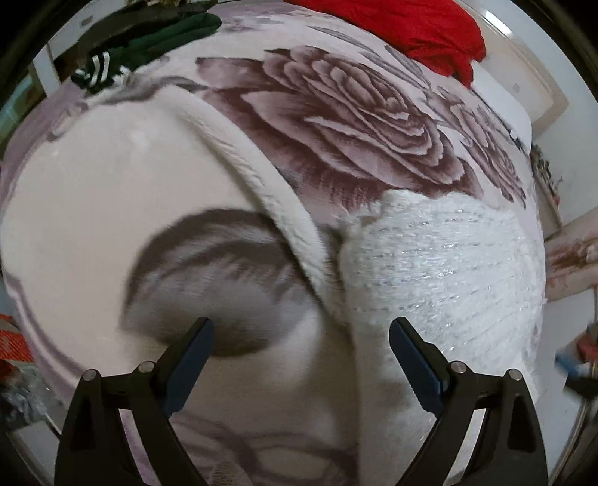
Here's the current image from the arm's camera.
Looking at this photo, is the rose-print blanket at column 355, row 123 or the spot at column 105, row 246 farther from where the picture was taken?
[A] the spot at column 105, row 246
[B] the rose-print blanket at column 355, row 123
[B] the rose-print blanket at column 355, row 123
